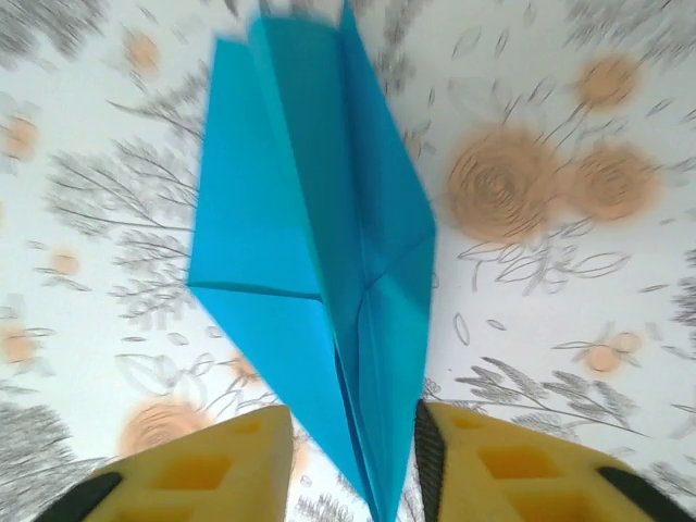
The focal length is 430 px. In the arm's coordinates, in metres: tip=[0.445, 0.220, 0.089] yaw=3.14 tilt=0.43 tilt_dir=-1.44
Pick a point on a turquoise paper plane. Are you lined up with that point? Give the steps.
Turquoise paper plane: at (276, 203)
Spot straight below the gripper: (363, 363)
Error right in the picture ≈ -0.032 m
Error up in the picture ≈ 0.057 m
Picture right, in the arm's axes = (cos(yaw), sin(yaw)) = (cos(3.14), sin(3.14)) = (-1.000, 0.002)
Picture up, in the arm's axes = (-sin(yaw), cos(yaw)) = (-0.002, -1.000)
Move = error right × picture right + error up × picture up = -0.032 × (-1.000, 0.002) + 0.057 × (-0.002, -1.000) = (0.032, -0.057) m
New position = tip + move = (0.445, 0.220) + (0.032, -0.057) = (0.477, 0.163) m
Distance to move = √(0.032² + (-0.057)²) = 0.065 m
Lined up (within 0.02 m)? 0.065 ≥ 0.02, so no
